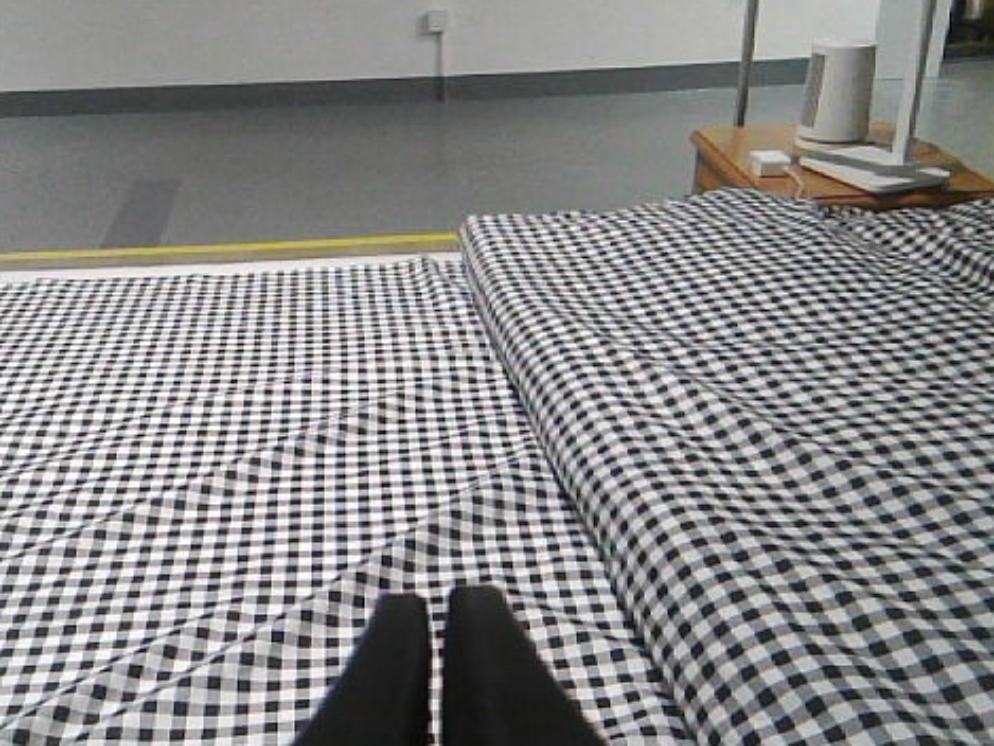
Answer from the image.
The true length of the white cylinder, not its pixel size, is 0.18 meters.
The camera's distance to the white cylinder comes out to 1.91 meters.
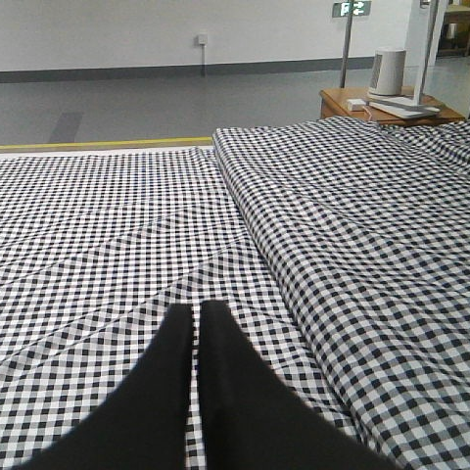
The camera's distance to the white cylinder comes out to 1.89 meters.
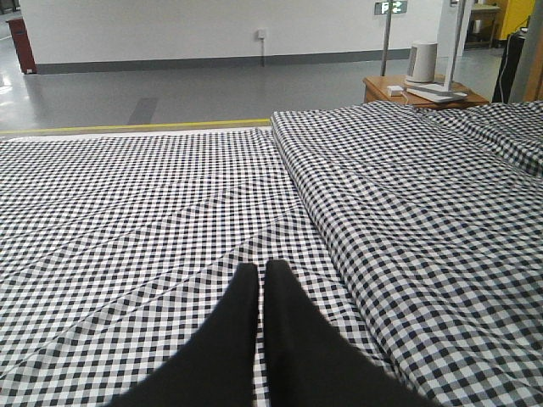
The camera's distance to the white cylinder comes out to 1.91 meters.
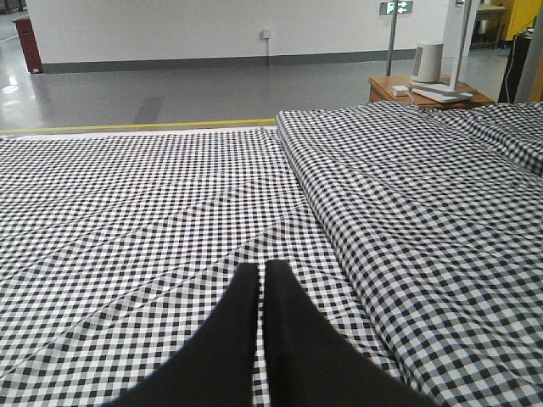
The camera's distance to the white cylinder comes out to 1.91 meters.
